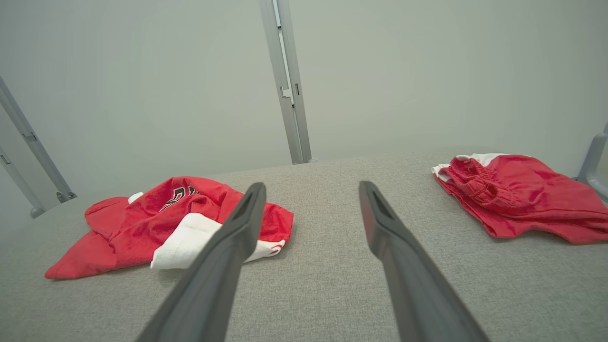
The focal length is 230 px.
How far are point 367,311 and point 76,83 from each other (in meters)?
0.950

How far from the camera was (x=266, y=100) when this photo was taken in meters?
0.655

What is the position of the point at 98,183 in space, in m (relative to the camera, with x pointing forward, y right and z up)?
(0.862, -0.773, -0.049)

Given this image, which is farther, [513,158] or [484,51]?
[484,51]

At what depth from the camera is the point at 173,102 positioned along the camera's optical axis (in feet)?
2.226

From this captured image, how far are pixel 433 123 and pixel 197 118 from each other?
0.688 metres

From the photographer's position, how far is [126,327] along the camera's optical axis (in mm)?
229

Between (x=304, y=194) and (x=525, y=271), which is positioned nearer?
(x=525, y=271)

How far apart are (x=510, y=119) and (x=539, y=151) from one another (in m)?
0.143

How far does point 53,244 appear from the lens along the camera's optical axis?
0.371 m

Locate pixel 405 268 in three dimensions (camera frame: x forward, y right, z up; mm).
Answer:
(68, 30, -29)

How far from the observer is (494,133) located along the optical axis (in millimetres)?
642

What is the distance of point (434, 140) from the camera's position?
67.9 cm

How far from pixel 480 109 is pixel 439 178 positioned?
1.382ft

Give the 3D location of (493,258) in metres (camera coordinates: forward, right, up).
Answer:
(0.232, 0.195, -0.091)

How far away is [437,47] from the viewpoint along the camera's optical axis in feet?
1.889

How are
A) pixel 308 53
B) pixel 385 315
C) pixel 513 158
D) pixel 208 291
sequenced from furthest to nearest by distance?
pixel 308 53
pixel 513 158
pixel 385 315
pixel 208 291

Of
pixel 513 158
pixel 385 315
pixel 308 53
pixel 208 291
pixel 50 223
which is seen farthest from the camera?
pixel 308 53

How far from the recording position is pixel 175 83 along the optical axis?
650mm

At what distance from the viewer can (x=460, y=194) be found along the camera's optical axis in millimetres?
309

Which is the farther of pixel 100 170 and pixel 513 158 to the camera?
pixel 100 170

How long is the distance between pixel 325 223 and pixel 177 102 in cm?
60.3

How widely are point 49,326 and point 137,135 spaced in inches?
24.74
